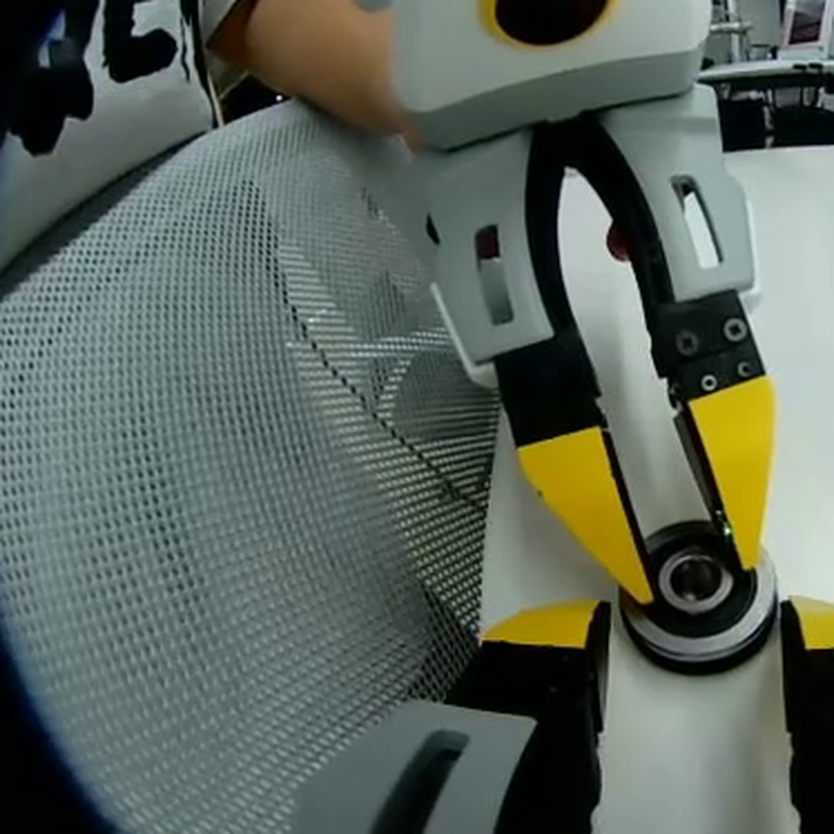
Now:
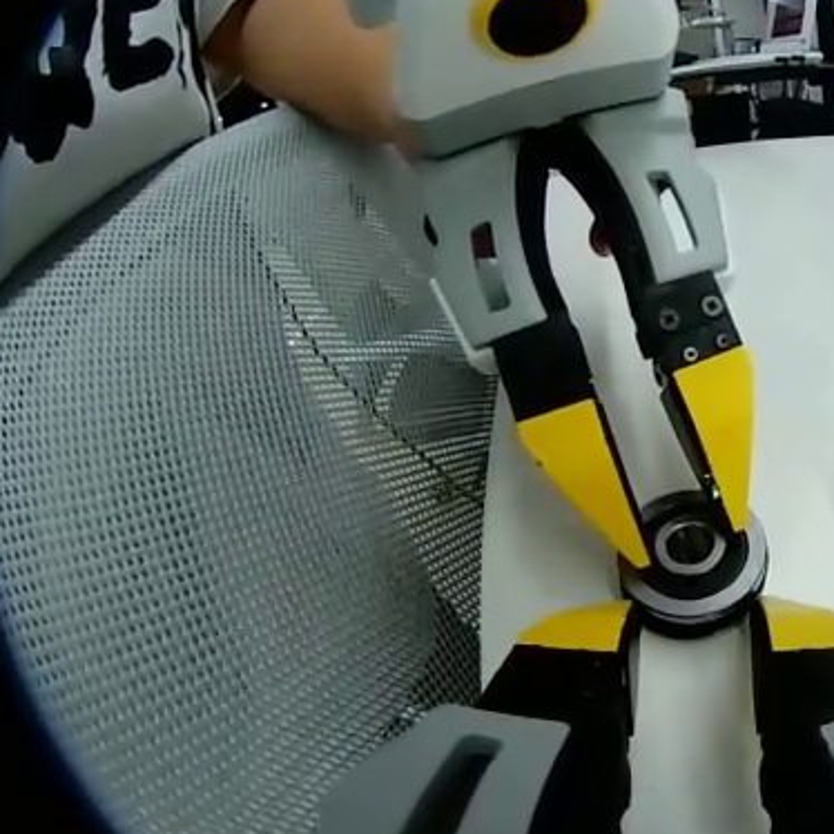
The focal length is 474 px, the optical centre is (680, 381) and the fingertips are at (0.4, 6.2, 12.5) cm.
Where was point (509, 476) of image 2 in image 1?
[510, 497]
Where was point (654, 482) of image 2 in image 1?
[662, 510]
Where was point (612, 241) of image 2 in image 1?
[629, 248]
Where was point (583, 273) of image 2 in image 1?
[596, 282]
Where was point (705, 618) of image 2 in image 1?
[709, 656]
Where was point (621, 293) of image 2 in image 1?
[637, 304]
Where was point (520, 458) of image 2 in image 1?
[521, 484]
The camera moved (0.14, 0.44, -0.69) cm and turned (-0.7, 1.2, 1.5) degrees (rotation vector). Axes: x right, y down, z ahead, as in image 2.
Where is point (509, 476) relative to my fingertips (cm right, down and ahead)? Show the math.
Match in image 1: (510, 497)
Lens distortion: too large to triangulate
Estimated depth ≈ 17.7 cm
Right of the camera ≈ -6.8 cm
Down from the camera ≈ 3.8 cm
Offset = (right, down, depth) - fingertips = (-6.8, 3.8, 17.7) - (0.4, 6.2, 12.5) = (-7.2, -2.4, 5.2) cm
Between the fingers? no
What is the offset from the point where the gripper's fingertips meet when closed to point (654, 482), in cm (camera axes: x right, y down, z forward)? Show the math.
Match in image 1: (662, 510)
Lens distortion: too large to triangulate
Estimated depth ≈ 16.7 cm
Right of the camera = (x - centre x) × depth / focal length = (654 - 680) × 16.7 / 474 = -0.9 cm
Down from the camera = (y - centre y) × depth / focal length = (482 - 381) × 16.7 / 474 = 3.6 cm
Offset = (right, down, depth) - fingertips = (-0.9, 3.6, 16.7) - (0.4, 6.2, 12.5) = (-1.3, -2.6, 4.2) cm
Between the fingers? no
